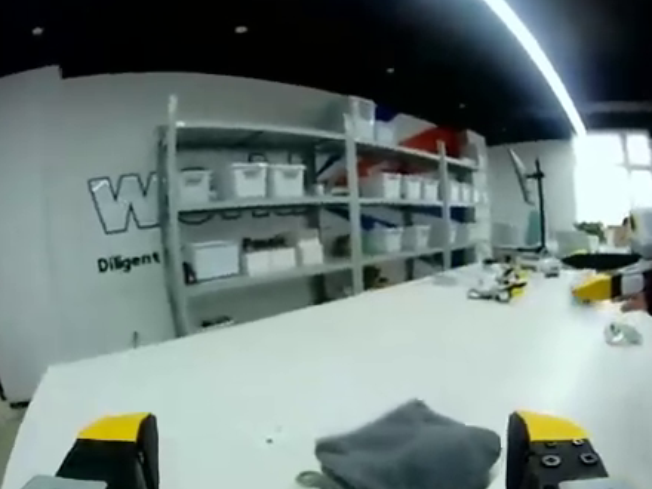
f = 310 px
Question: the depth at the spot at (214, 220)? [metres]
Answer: I'd estimate 2.59 m.

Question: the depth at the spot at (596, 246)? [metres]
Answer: I'd estimate 2.39 m.

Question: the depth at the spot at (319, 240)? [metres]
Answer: I'd estimate 2.85 m.

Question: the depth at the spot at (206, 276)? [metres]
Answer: I'd estimate 2.20 m.

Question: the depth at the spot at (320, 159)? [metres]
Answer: I'd estimate 3.27 m.

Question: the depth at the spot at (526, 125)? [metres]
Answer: I'd estimate 4.55 m.

